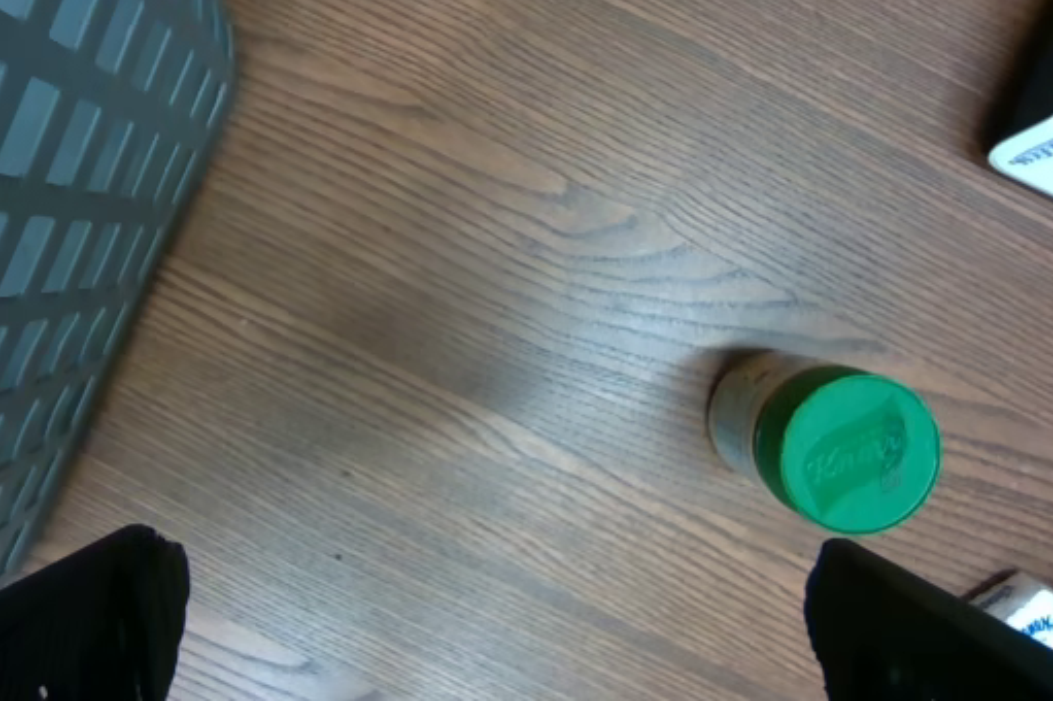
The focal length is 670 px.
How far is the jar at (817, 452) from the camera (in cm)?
26.4
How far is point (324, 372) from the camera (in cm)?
34.2
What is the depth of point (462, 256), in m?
0.339
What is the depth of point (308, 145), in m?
0.334
